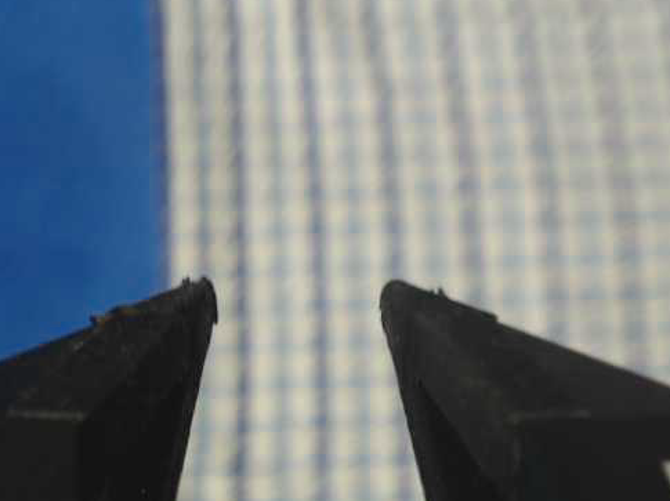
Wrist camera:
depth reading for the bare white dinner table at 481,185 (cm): Can't see any bare white dinner table
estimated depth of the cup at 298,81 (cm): Not in the image
